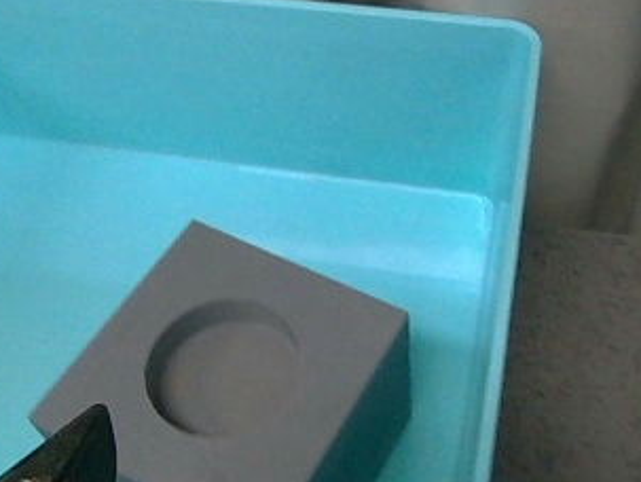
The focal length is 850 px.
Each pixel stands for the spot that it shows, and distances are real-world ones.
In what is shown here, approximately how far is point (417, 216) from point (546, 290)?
0.07 m

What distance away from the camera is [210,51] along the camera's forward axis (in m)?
0.38

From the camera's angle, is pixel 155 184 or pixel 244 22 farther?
pixel 155 184

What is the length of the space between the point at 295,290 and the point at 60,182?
20.0cm

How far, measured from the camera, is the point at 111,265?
400 millimetres

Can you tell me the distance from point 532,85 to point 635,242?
0.383ft

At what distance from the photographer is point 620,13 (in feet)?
1.12

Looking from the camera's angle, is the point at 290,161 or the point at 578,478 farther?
the point at 290,161

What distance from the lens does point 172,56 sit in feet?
1.27

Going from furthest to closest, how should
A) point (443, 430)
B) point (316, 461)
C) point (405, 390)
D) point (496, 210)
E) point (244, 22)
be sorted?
1. point (496, 210)
2. point (244, 22)
3. point (443, 430)
4. point (405, 390)
5. point (316, 461)

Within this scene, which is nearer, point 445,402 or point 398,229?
point 445,402

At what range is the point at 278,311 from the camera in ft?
0.92

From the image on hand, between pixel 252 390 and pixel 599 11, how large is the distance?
205 millimetres

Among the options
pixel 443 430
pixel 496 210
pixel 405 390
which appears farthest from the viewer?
pixel 496 210

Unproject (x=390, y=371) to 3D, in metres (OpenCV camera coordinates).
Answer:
(0.023, 0.043, 0.279)

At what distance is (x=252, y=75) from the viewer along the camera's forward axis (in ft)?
1.25

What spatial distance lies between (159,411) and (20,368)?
13.2cm

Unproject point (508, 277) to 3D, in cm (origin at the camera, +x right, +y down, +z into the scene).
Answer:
(5.8, 1.1, 25.6)

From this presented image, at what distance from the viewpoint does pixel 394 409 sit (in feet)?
1.00

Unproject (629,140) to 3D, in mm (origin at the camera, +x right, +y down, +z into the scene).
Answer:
(152, -50, 405)

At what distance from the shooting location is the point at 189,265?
296mm

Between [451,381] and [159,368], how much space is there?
0.13 meters

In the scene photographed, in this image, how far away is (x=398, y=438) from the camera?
0.33 m
